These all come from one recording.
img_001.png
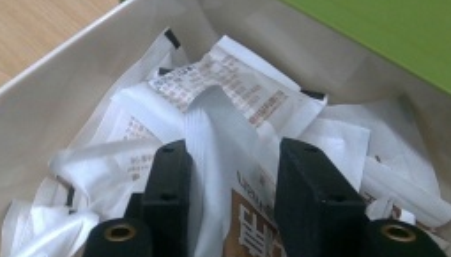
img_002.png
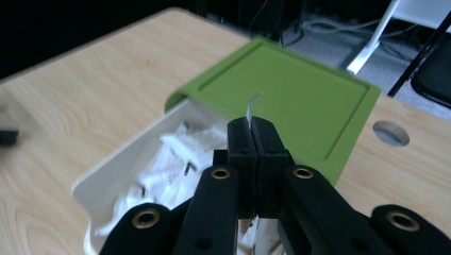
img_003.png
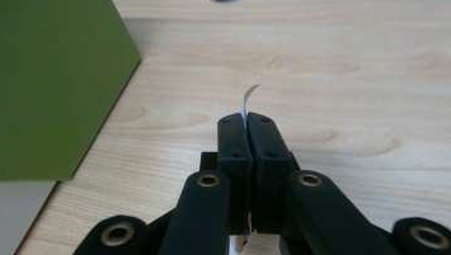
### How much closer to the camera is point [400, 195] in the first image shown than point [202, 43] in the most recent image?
0.100 m.

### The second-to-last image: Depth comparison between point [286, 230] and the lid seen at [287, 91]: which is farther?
The lid seen at [287, 91].

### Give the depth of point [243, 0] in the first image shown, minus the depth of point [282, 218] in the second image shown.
0.065 m.

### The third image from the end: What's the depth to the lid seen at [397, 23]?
0.116 m.

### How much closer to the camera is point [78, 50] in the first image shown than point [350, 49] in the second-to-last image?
1.528 m.

